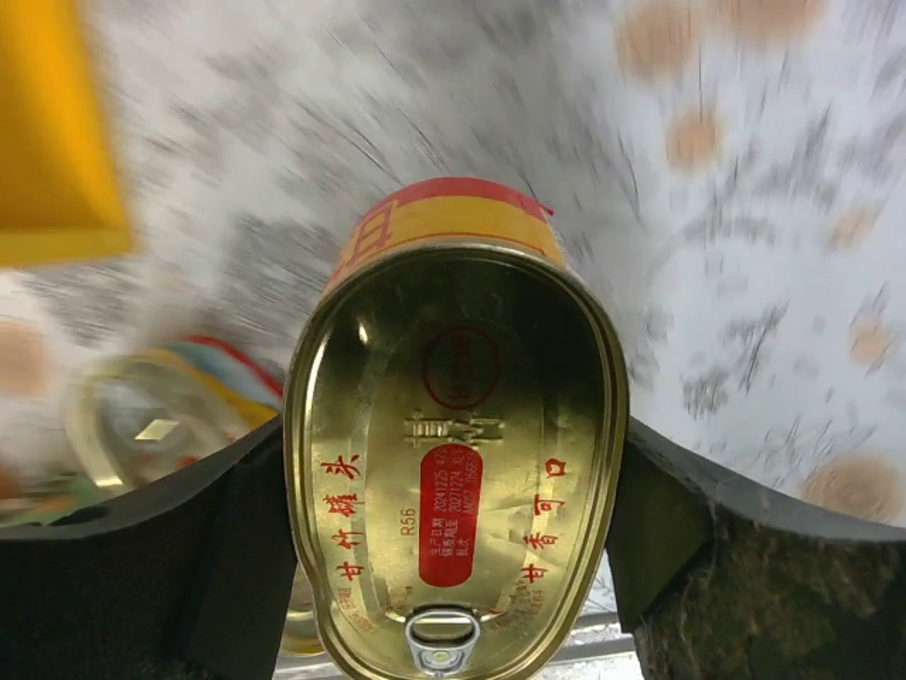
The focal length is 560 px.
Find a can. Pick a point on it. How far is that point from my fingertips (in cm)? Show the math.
Where the fingertips would meet: at (455, 415), depth ~ 14.9 cm
Can: at (457, 395), depth ~ 10.5 cm
Ahead = object depth - fingertip depth = 10.5 - 14.9 = -4.4 cm
Right of the fingertips ~ 0.1 cm
Down from the fingertips ~ -0.9 cm
Distance = sqrt(ahead**2 + right**2 + down**2) = sqrt((-4.4)**2 + 0.1**2 + (-0.9)**2) = 4.5 cm
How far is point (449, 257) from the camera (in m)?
0.10
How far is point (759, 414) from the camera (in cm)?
22.6
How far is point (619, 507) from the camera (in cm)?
12.0
